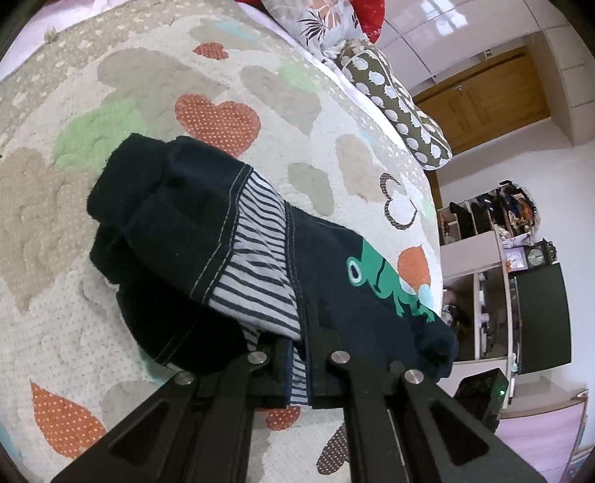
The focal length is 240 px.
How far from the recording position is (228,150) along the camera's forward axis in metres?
0.198

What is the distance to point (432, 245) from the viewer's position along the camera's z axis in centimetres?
45.9

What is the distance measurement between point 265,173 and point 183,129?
0.292ft

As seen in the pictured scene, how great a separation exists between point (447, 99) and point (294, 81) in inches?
103.53

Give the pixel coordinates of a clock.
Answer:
(534,255)

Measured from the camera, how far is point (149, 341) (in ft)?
0.363

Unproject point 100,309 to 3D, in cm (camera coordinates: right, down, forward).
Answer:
(-12.2, 4.1, 10.3)

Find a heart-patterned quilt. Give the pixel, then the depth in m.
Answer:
(239, 68), 0.230 m

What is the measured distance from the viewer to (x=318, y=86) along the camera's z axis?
0.341 meters

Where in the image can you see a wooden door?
(488,103)

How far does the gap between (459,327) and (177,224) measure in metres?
1.805

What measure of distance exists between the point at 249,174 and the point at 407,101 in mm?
559

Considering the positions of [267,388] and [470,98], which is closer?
[267,388]

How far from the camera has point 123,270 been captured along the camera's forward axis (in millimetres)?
101

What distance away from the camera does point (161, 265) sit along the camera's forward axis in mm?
91

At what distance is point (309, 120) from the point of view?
11.31 inches

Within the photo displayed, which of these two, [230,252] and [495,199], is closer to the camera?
[230,252]

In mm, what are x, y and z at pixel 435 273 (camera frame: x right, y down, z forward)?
(271, 62, 405)

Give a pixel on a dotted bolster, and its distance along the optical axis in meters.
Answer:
(396, 103), 0.469 meters

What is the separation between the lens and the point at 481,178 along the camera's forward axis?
2.010 meters

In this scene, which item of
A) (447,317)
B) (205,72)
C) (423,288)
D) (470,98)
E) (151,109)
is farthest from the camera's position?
(470,98)

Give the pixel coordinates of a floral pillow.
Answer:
(320, 18)
